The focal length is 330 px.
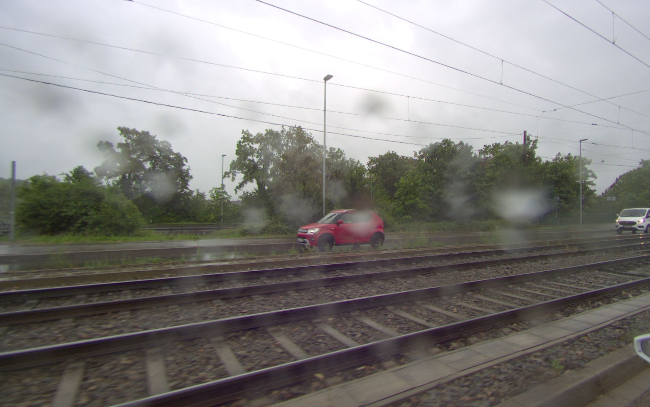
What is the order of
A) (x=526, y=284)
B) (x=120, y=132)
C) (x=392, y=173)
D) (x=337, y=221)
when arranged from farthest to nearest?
(x=392, y=173) > (x=120, y=132) > (x=337, y=221) > (x=526, y=284)

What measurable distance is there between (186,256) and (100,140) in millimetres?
29851

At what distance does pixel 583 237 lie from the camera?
59.7ft

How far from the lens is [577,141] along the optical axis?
33.9m

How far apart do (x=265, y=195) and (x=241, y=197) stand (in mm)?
3247

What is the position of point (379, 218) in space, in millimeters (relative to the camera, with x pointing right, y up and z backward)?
(2178, -519, -13926)

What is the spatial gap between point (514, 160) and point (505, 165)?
1236mm

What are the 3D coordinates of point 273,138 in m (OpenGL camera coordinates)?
(-6.86, 8.24, -42.44)

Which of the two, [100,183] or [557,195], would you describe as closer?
[100,183]

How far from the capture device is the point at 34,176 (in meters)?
16.1

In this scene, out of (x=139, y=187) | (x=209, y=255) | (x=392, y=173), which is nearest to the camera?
(x=209, y=255)

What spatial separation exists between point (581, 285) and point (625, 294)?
1.30 m

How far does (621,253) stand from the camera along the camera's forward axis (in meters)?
11.8

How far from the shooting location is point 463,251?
11382 millimetres

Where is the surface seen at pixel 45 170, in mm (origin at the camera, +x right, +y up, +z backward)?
(-14318, 1710, -16929)

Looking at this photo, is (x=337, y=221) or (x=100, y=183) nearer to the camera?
(x=337, y=221)

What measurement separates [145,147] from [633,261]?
35.8 metres

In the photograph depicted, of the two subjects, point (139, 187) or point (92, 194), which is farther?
point (139, 187)

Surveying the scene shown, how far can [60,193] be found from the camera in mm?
15635

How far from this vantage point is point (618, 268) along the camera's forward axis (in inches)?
349

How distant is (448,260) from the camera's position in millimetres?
10269

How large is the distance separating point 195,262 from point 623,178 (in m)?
95.1

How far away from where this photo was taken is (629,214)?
27411 millimetres
